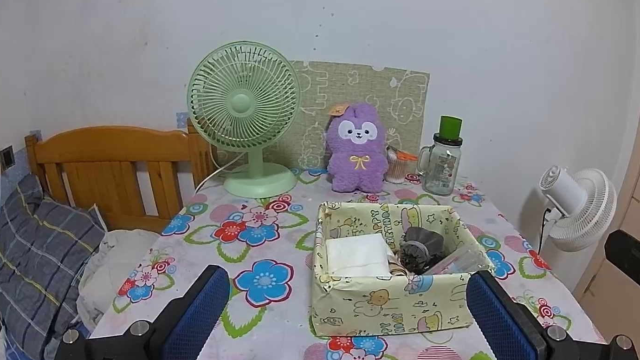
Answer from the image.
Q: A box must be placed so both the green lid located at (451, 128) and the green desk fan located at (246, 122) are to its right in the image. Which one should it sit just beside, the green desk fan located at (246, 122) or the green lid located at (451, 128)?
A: the green desk fan
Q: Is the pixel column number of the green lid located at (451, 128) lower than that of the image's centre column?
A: no
